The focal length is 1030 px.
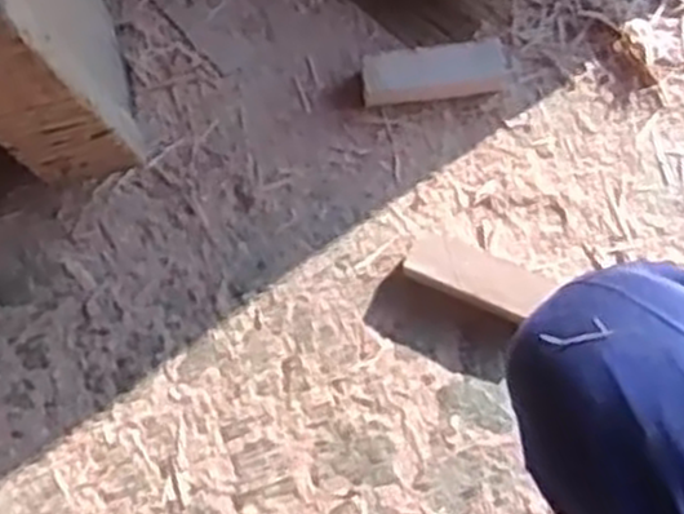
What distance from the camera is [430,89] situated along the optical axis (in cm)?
84.3

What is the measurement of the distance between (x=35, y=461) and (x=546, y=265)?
414 millimetres

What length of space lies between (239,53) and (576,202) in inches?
12.17

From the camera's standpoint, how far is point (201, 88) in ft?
2.822

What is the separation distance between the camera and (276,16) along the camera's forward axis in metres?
0.881

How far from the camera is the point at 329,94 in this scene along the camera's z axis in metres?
0.858

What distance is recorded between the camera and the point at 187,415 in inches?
31.24

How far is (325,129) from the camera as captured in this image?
847mm

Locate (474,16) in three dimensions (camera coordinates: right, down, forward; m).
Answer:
(0.114, -0.207, 0.865)

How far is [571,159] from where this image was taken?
2.742ft

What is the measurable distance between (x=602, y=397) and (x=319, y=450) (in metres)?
0.317

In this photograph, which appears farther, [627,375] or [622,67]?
[622,67]

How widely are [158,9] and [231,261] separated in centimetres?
23.7

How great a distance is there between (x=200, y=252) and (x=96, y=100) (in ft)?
0.563

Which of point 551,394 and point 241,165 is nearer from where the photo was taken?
point 551,394

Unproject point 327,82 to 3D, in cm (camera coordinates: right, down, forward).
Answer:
(-1.3, -14.8, 86.1)

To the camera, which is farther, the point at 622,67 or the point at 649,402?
the point at 622,67

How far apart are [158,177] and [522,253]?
300mm

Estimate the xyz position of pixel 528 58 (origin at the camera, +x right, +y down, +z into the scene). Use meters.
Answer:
(0.159, -0.169, 0.862)

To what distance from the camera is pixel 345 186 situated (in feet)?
2.728

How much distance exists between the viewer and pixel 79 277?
0.819 meters
